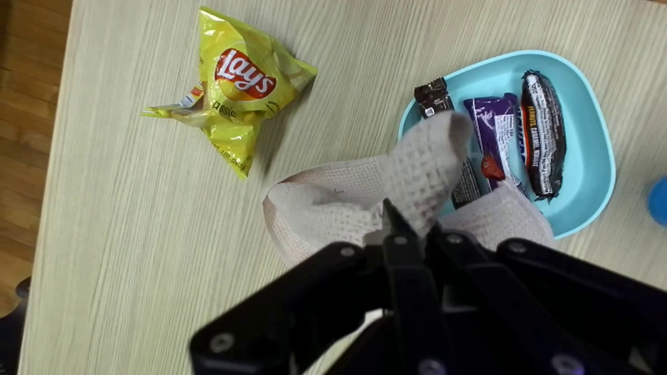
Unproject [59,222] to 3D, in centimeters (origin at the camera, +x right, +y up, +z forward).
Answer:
(-35.6, -4.5, 49.1)

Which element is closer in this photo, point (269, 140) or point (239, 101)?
point (239, 101)

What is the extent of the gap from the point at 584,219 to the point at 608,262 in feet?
0.224

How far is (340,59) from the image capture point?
1.373ft

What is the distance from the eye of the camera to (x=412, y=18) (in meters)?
0.402

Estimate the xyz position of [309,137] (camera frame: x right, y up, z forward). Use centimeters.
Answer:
(-3.0, 5.7, 43.3)

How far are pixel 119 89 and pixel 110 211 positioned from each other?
15.2cm

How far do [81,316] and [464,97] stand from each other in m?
0.551

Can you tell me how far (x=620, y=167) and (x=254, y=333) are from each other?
429 mm

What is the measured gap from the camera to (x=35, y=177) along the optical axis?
4.531ft

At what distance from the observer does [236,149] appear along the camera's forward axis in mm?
398

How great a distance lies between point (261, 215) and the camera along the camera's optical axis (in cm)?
45.2

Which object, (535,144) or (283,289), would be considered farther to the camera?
(535,144)

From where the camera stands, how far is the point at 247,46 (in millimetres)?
372

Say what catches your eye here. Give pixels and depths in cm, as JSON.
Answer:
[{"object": "shiny purple wrapped bar", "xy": [482, 117], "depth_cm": 37.4}, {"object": "white label", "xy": [545, 140], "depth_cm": 36.8}, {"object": "dark brown wrapped bar", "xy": [435, 96], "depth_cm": 37.0}]

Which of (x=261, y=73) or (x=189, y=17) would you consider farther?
(x=189, y=17)

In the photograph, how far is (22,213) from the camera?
1404mm

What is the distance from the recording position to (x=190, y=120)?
36.7cm
